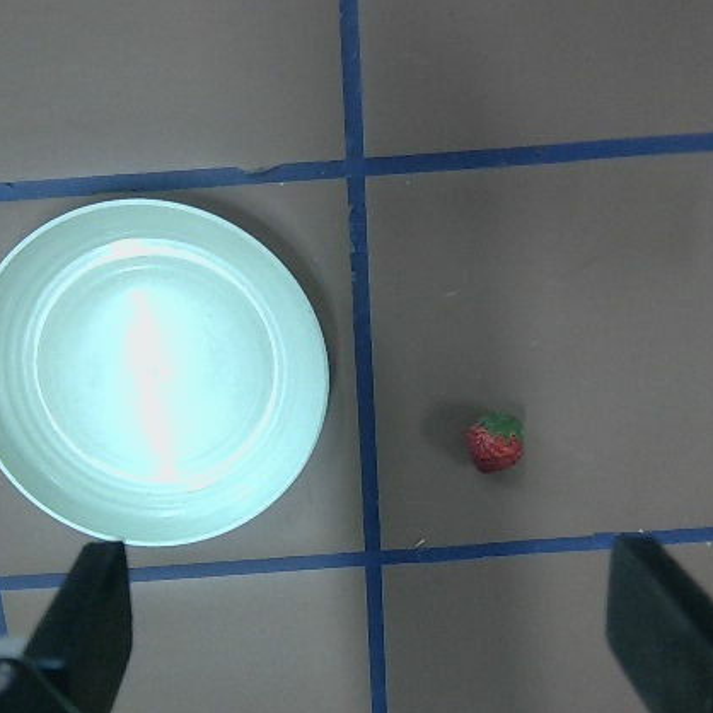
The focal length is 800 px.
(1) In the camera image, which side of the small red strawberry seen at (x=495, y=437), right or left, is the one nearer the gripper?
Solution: left
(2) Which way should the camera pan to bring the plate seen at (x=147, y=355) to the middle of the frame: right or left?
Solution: left
